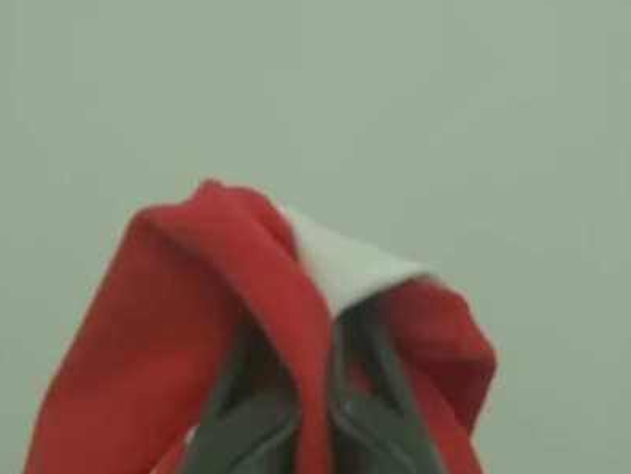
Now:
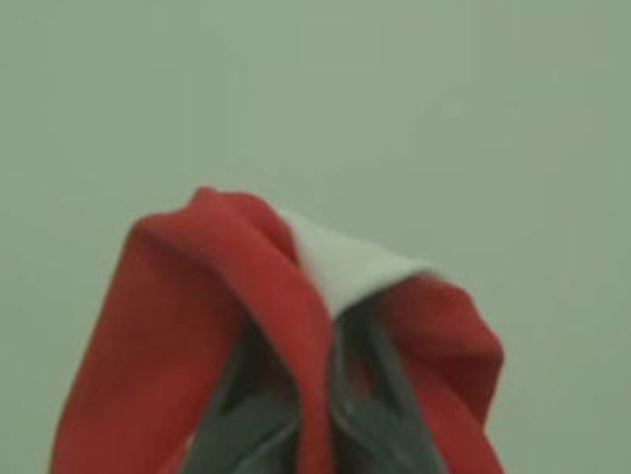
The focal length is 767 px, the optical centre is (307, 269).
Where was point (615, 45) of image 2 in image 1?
out of view
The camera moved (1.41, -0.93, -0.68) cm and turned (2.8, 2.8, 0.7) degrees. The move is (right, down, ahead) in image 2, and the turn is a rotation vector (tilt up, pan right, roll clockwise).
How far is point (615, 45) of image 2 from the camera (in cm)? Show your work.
Match in image 1: out of view, so can't triangulate
Depth ≈ 60.2 cm
